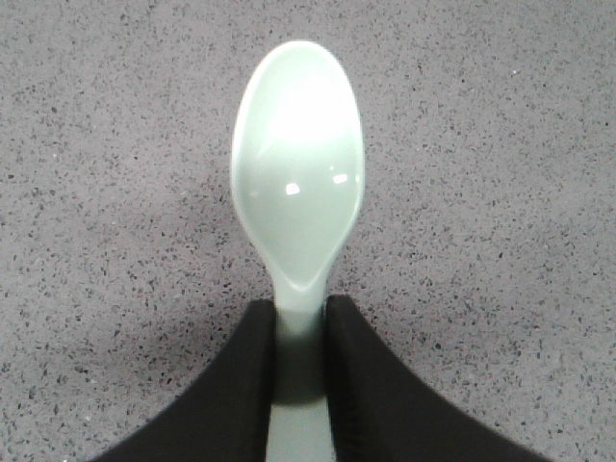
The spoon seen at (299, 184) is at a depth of 135 millimeters.
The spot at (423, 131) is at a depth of 310 millimeters.
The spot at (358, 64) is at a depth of 324 millimeters.
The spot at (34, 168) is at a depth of 278 millimeters.
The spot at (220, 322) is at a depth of 258 millimeters.
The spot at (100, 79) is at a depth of 303 millimeters.
